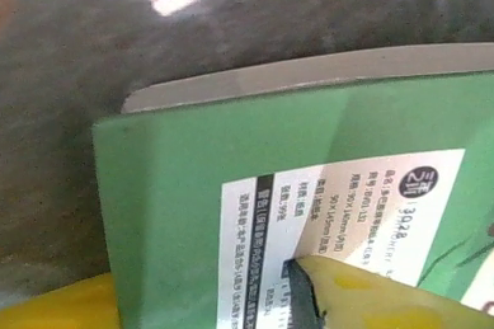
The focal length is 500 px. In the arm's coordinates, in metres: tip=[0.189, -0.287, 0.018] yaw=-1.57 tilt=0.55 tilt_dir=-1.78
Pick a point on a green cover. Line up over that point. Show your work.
Green cover: pixel (180, 211)
Where the gripper would land: (217, 281)
Error right in the picture ≈ -0.008 m
Error up in the picture ≈ 0.027 m
Picture right, in the arm's axes = (cos(yaw), sin(yaw)) = (cos(-1.57), sin(-1.57)) = (0.001, -1.000)
Picture up, in the arm's axes = (-sin(yaw), cos(yaw)) = (1.000, 0.001)
Move = error right * picture right + error up * picture up = -0.008 * (0.001, -1.000) + 0.027 * (1.000, 0.001) = (0.027, 0.008) m
Goal = tip + move = (0.189, -0.287) + (0.027, 0.008) = (0.216, -0.279) m
Length of the move = sqrt(0.027^2 + 0.008^2) = 0.028 m
Lined up before the move (within 0.02 m)? 0.028 >= 0.02, so no
